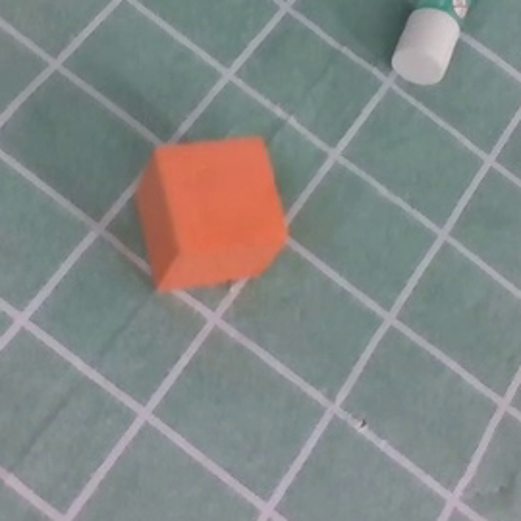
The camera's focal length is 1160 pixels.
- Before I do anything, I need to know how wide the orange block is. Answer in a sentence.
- I'd say 4.7 cm.
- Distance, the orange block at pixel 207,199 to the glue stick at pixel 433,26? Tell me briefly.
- Approximately 13.3 cm.
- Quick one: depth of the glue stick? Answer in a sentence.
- I'd estimate 44.3 cm.
